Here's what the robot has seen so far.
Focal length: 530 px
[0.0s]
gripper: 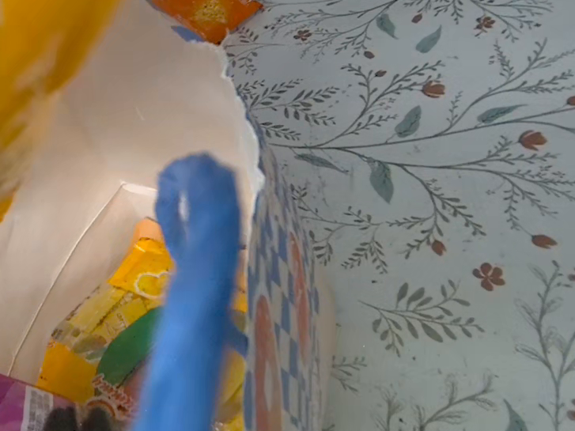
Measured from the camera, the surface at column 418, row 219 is 0.45 m away.
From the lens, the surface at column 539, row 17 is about 0.52 m away.
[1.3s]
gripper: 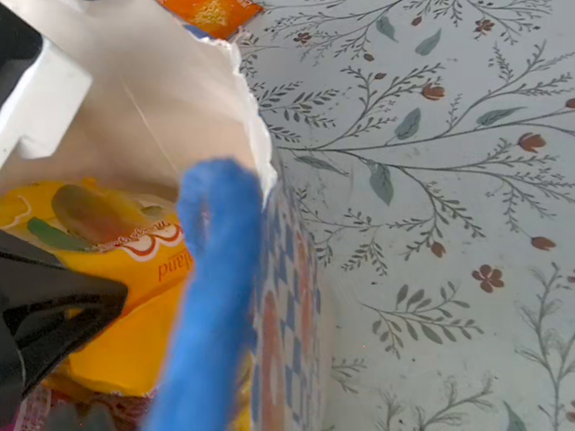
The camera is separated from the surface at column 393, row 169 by 0.47 m.
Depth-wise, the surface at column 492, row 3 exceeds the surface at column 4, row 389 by 0.41 m.
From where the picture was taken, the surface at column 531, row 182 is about 0.45 m away.
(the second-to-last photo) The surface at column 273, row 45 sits 0.55 m from the camera.
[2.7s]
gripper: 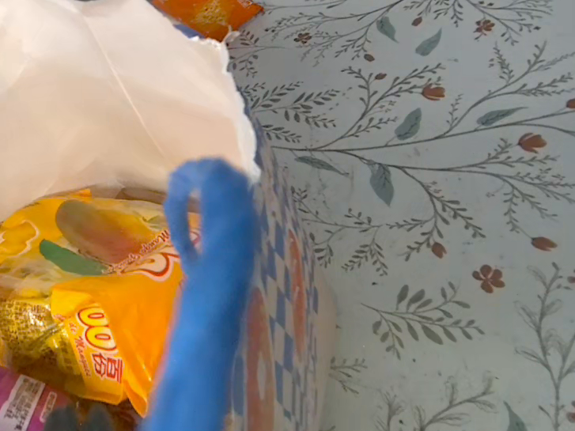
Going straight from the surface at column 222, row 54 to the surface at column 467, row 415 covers 0.28 m.
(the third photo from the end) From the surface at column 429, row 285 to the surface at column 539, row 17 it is 0.24 m.
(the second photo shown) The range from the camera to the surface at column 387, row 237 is 0.45 m.
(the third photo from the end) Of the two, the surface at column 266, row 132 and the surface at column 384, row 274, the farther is the surface at column 266, row 132.
